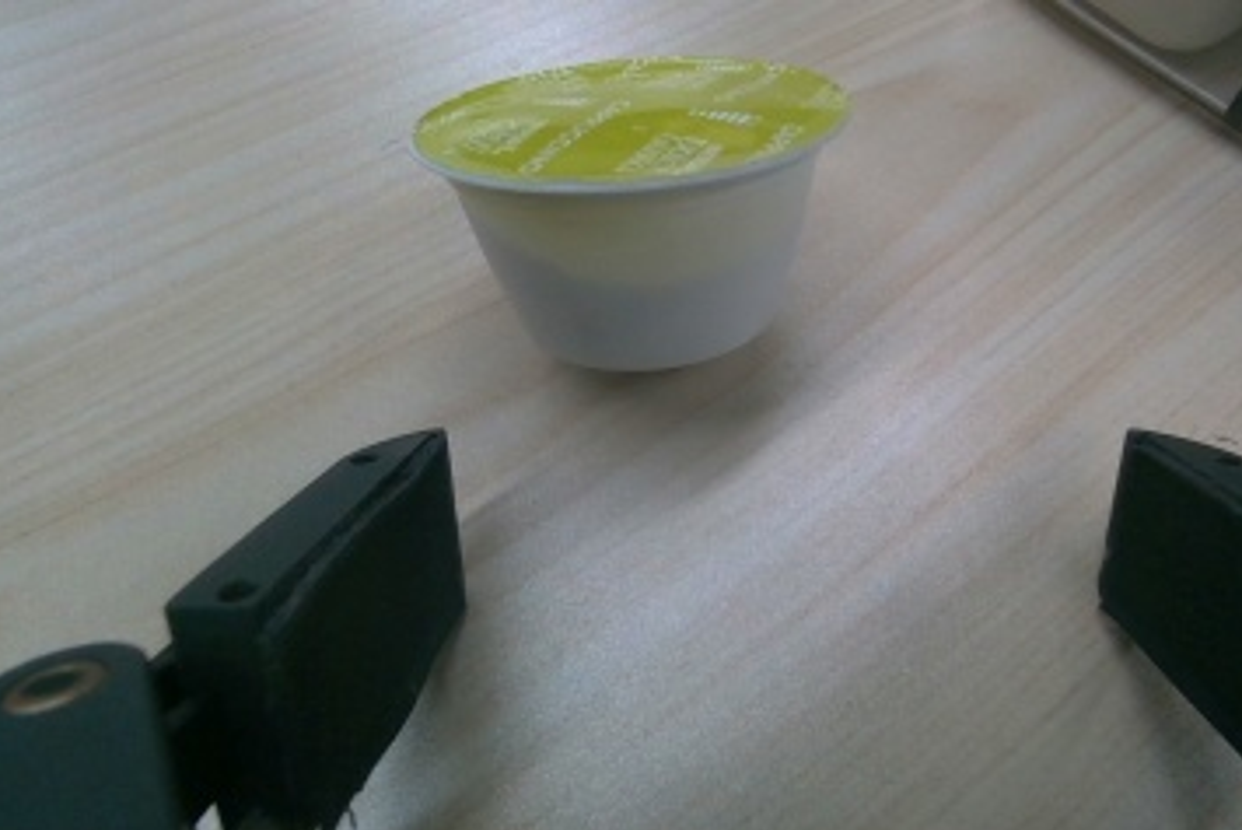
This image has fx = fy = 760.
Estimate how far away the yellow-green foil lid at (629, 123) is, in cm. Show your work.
Physical size ≈ 5.2 cm
Opposite edges: (414, 137), (843, 110)
Apparent size = √((843 − 414)² + (137 − 110)²) = 430 px
Depth = focal length × physical size ÷ apparent size = 760 × 5.2 ÷ 430 = 9.2 cm
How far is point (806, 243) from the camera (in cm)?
12.8
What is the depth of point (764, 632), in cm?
9.8
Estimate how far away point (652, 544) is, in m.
0.104
